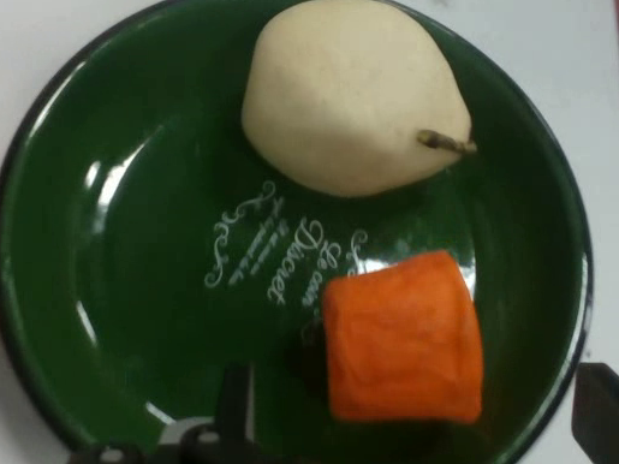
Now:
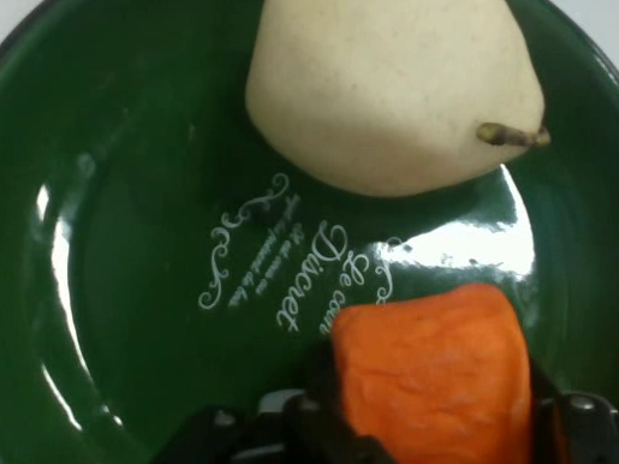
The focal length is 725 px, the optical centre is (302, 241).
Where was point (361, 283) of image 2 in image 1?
[334, 266]
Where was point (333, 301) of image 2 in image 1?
[312, 280]
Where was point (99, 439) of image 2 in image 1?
[128, 385]
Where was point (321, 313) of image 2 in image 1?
[303, 289]
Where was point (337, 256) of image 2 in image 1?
[314, 245]
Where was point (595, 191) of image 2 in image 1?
[515, 190]
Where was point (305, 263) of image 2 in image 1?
[290, 250]
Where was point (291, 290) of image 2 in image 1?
[279, 271]
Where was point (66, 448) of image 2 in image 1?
[104, 389]
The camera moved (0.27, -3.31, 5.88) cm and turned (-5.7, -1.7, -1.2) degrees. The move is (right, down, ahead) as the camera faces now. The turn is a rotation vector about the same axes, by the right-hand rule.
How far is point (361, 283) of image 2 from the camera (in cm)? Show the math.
Same point in image 1: (334, 266)
Lens distortion: small
Corrected for the turn = (334, 266) rotated by (5.7, 1.7, 1.2) degrees = (356, 195)
Disparity in y = 195 - 283 = -88 px
Pixels from centre = 195 - 241 = -46 px
Depth = (focal length * move down - pixels from centre * move ahead) / disparity = (725 * (-3.31) - (-46) * 5.88) / (-88) = (-2399.75 - (-270.48)) / (-88) = -2129.27 / (-88) = 24.2 cm
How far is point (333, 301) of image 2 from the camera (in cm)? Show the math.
Same point in image 1: (312, 280)
Lens distortion: small
Corrected for the turn = (312, 280) rotated by (5.7, 1.7, 1.2) degrees = (333, 208)
Disparity in y = 208 - 301 = -93 px
Pixels from centre = 208 - 241 = -33 px
Depth = (focal length * move down - pixels from centre * move ahead) / disparity = (725 * (-3.31) - (-33) * 5.88) / (-93) = (-2399.75 - (-194.04)) / (-93) = -2205.71 / (-93) = 23.7 cm
